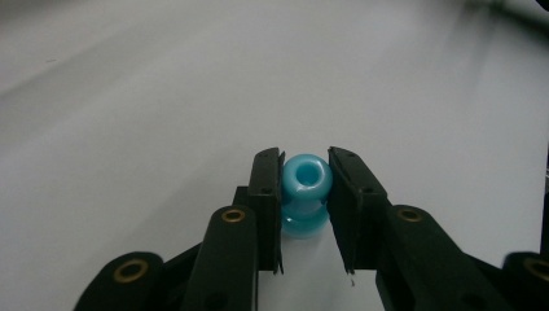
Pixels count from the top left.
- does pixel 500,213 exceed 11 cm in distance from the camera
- Yep.
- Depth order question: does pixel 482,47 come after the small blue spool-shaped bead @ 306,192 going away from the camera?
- Yep.
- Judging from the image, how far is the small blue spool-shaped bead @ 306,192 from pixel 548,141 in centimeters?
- 20.6 cm.
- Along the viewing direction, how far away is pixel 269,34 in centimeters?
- 20.4 cm.
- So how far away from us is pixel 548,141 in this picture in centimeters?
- 19.0 cm.
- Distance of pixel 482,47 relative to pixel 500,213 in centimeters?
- 16.1 cm.
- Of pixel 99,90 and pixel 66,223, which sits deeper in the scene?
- Pixel 99,90.
